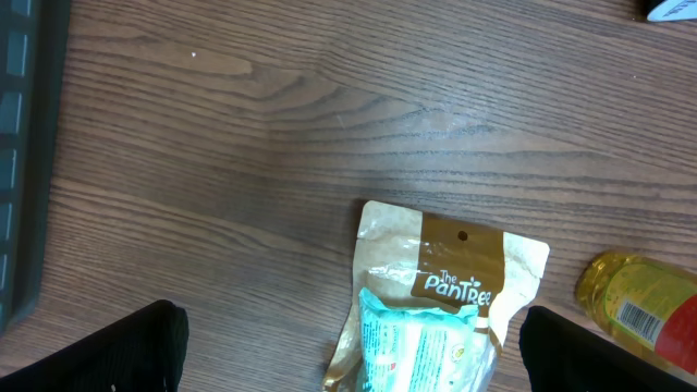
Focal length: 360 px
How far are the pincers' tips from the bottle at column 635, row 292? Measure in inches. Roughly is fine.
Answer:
Roughly 9 inches.
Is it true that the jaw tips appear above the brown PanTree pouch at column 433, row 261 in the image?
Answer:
No.
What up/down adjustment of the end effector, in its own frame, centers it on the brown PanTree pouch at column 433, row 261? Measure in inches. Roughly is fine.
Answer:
3 inches down.
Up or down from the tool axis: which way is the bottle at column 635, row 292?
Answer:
Down.
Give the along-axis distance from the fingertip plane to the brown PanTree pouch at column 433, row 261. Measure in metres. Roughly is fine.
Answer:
Roughly 0.13 metres.
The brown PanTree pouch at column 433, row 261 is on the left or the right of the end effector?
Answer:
Right.
